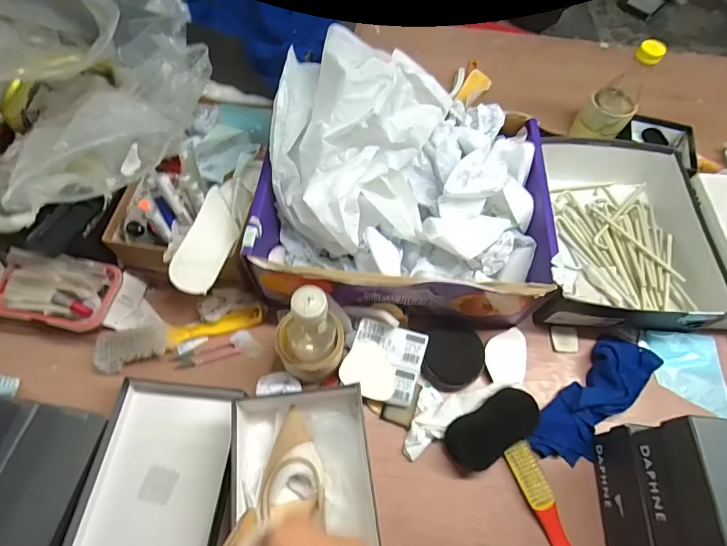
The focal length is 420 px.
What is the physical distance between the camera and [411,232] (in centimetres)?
59.9

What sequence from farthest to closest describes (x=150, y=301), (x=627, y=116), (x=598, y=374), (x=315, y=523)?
1. (x=627, y=116)
2. (x=150, y=301)
3. (x=598, y=374)
4. (x=315, y=523)

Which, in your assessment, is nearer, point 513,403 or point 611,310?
point 513,403

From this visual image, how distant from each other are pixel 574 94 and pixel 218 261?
794mm

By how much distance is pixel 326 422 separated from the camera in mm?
554

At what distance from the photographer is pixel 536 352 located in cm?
63.2

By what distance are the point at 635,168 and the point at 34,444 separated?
0.992m

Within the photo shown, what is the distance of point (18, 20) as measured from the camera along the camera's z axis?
588 millimetres

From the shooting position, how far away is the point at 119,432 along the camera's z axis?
0.549 meters

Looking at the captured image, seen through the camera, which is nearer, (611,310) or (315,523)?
(315,523)

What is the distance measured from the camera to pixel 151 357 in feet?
1.936

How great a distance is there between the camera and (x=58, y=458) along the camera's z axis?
0.442 m

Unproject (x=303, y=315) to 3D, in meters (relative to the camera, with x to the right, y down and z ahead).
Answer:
(-0.065, 0.045, 0.447)

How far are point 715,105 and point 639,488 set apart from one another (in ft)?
2.723

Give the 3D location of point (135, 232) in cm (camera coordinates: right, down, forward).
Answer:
(-31.7, -5.6, 58.0)

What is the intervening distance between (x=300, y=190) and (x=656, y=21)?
8.017 ft

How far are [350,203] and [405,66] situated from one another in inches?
7.54

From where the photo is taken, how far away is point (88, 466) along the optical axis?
0.495 metres

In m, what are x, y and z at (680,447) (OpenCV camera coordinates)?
(0.316, 0.174, 0.415)

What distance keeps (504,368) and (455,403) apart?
3.76 inches

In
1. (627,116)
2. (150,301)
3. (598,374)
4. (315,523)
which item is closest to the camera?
(315,523)

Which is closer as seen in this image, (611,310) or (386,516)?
(386,516)

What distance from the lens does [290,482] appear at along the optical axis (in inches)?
19.82
